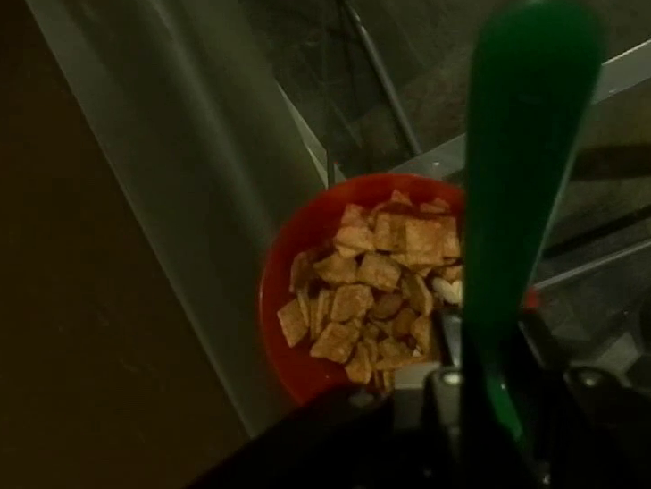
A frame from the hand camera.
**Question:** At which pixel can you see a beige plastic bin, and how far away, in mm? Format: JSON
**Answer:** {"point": null, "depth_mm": null}

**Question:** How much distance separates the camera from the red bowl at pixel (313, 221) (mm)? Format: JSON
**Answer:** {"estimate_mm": 287}

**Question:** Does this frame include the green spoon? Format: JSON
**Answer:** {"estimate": true}

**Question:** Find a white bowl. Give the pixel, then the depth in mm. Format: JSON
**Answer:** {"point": null, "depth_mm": null}

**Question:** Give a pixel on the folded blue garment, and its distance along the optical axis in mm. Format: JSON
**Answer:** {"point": null, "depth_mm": null}

